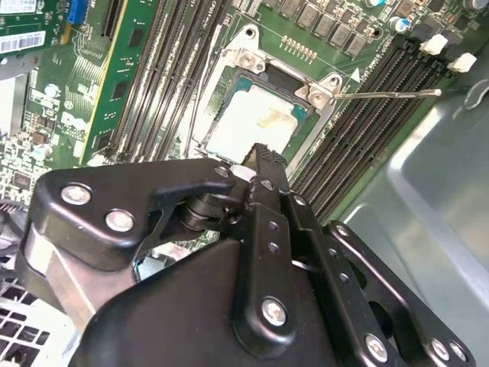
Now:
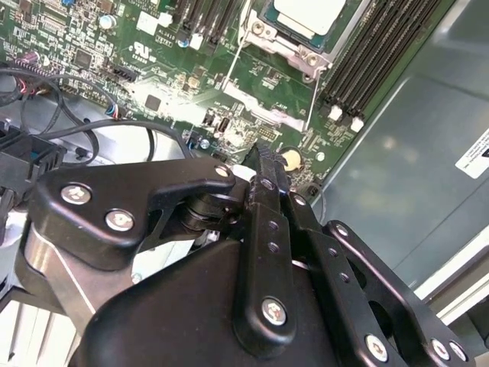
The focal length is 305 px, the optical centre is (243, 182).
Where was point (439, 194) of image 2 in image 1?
out of view
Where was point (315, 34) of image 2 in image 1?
hidden
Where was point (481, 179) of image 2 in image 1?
out of view
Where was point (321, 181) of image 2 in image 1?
hidden
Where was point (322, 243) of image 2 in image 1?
on the gripper
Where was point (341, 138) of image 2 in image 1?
hidden
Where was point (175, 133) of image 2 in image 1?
hidden
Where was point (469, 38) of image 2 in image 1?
[416, 193]
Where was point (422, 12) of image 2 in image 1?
[375, 144]
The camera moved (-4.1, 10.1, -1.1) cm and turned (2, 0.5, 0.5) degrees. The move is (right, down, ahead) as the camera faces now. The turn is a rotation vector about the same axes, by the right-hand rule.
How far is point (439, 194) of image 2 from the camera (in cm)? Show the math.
Same point in image 1: out of view, so can't triangulate
Depth by eye ≈ 15.9 cm
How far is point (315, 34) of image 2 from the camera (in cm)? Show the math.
Same point in image 1: hidden, so can't triangulate
Depth by eye ≈ 21.4 cm
